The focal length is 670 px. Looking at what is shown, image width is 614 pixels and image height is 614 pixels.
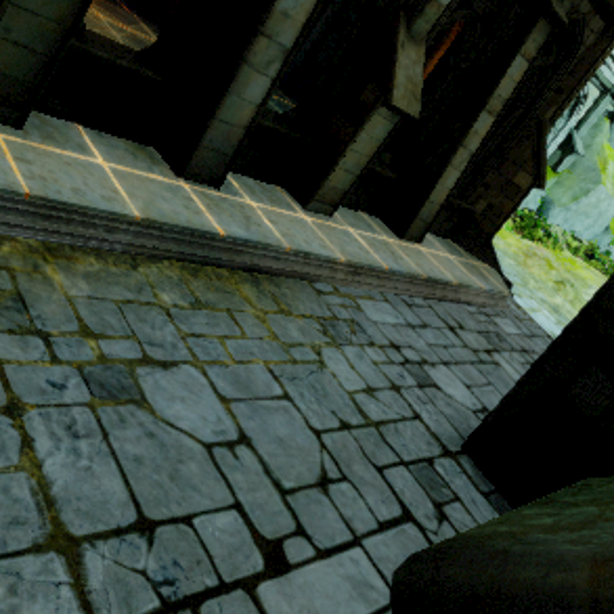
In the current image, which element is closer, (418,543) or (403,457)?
(418,543)

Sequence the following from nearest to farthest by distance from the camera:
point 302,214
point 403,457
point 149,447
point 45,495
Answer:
point 45,495, point 149,447, point 403,457, point 302,214

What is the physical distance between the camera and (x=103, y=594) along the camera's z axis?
3.69 meters

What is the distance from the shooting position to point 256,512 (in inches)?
189

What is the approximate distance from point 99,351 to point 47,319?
44 cm

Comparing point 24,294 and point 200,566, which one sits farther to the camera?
point 24,294

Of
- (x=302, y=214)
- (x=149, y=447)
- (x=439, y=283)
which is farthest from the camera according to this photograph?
(x=439, y=283)

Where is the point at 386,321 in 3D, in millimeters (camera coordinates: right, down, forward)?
(1063, 128, 9054)

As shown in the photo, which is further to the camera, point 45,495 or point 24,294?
point 24,294

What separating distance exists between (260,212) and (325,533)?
4.52 metres

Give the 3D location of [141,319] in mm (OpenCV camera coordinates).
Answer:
(-1375, 59, 5699)

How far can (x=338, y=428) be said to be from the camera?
245 inches

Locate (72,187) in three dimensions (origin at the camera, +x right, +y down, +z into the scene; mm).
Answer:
(-2143, -1124, 6067)

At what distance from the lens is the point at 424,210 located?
11.7 metres

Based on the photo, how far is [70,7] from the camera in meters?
5.71

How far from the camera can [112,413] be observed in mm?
4668

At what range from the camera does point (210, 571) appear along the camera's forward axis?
420 cm

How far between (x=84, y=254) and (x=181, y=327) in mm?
1063

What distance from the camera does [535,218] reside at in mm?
21719

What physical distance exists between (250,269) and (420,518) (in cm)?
322

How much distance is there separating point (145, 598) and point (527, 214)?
66.1 ft

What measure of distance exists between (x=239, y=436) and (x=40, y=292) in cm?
186

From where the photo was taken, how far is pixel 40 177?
587 centimetres
